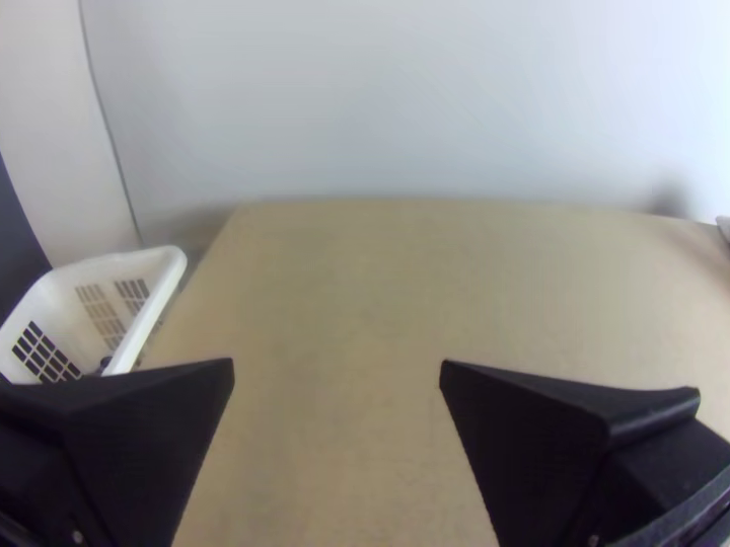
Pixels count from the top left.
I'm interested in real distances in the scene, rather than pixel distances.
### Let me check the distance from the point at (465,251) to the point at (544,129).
approximately 13.7 in

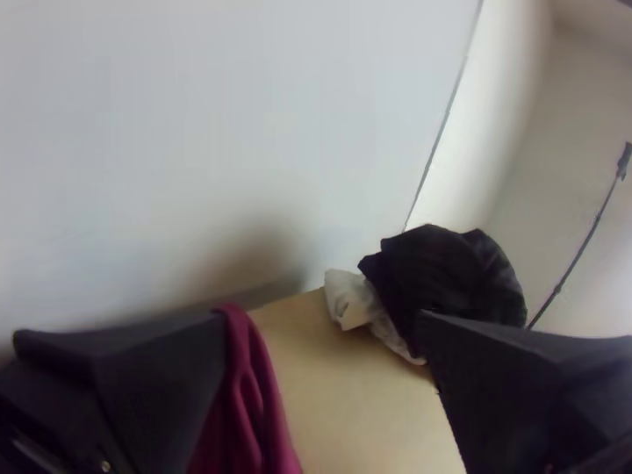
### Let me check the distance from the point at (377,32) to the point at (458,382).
approximately 24.4 in

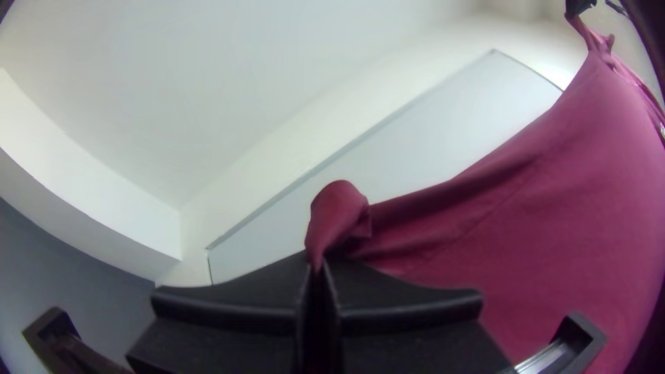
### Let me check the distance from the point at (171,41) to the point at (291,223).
approximately 35.3 in

